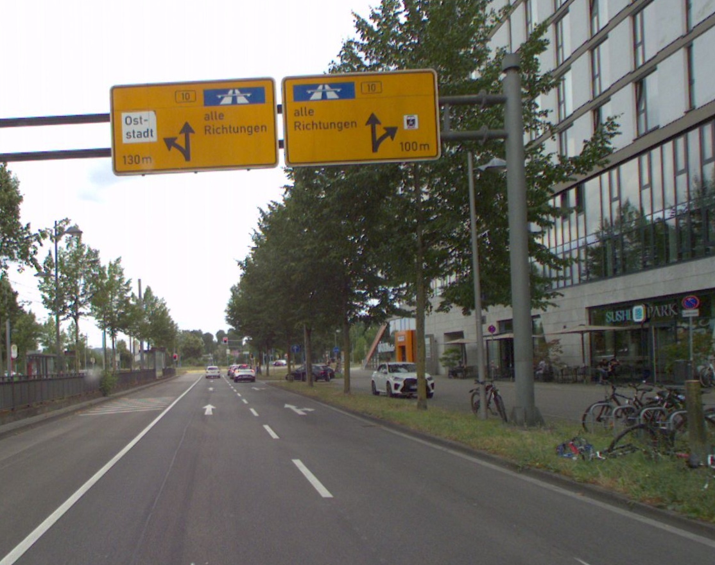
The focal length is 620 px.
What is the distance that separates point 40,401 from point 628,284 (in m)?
26.3

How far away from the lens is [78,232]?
21.1 meters

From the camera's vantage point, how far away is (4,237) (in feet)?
51.6

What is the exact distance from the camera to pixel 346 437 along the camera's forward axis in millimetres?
13240

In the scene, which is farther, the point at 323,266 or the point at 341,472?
the point at 323,266

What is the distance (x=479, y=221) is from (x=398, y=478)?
1223 cm

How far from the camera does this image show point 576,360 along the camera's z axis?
36.1 m

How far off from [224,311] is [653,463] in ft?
195

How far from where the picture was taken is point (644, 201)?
3182 cm

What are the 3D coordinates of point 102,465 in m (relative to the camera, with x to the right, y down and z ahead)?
(-3.84, 2.71, 8.61)

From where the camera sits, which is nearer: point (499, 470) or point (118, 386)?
point (499, 470)

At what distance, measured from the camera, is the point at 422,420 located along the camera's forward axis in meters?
14.8

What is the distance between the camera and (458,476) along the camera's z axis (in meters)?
8.78

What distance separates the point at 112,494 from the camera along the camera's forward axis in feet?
21.6

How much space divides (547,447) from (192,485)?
547 cm

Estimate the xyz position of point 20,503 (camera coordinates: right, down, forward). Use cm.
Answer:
(-369, 238, 599)

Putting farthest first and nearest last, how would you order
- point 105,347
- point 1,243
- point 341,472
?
point 105,347 > point 1,243 > point 341,472

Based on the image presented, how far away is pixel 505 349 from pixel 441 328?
10156mm

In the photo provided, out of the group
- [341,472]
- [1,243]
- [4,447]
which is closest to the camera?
[341,472]

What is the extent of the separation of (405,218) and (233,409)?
8407 mm

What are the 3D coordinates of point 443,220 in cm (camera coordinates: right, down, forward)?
(201, -155, 1798)

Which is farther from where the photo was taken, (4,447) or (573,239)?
(573,239)

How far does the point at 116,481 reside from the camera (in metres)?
7.44
